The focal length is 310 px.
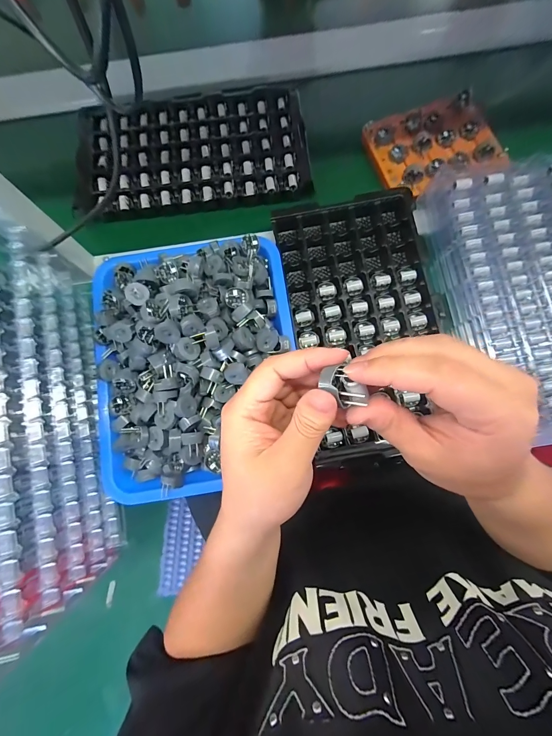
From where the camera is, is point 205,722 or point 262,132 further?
point 262,132

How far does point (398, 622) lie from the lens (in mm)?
255

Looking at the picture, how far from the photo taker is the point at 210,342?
0.36 m

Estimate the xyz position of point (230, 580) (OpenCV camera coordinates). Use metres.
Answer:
(-0.037, 0.175, 0.253)

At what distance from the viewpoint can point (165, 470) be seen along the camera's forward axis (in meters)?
0.38

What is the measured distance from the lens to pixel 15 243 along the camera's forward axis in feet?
0.98

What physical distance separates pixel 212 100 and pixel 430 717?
2.475 ft

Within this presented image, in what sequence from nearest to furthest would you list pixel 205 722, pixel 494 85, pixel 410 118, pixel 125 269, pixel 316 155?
pixel 205 722, pixel 125 269, pixel 410 118, pixel 494 85, pixel 316 155

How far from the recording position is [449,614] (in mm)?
243

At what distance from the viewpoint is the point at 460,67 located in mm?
1255

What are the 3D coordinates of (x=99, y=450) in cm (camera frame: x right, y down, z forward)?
(-22.5, 10.5, 38.9)

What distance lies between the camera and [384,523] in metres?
0.34

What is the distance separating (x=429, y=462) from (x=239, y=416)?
0.12 m

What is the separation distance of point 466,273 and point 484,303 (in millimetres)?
44

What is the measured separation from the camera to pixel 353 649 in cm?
21.8

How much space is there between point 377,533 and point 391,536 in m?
0.01

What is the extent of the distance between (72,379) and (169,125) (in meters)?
0.44

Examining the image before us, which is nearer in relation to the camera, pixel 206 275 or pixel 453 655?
pixel 453 655

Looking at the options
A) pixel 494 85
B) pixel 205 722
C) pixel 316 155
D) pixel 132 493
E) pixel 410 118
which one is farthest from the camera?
pixel 316 155

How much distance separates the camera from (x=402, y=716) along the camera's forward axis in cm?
18.4

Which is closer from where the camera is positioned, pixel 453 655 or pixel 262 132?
pixel 453 655

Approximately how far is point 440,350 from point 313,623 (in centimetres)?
23.2

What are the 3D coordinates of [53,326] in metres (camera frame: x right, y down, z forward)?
(-0.249, -0.046, 0.342)
